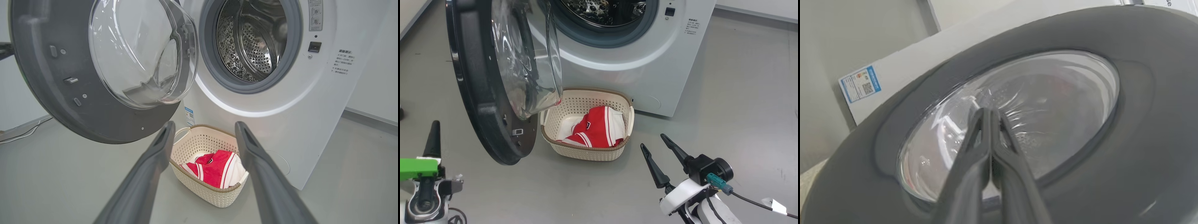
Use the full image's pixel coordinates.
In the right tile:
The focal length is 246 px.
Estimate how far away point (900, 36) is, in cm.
91.2
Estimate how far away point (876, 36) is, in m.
0.78
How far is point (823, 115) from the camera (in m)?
0.53
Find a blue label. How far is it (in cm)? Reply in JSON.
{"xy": [860, 85], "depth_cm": 57.8}
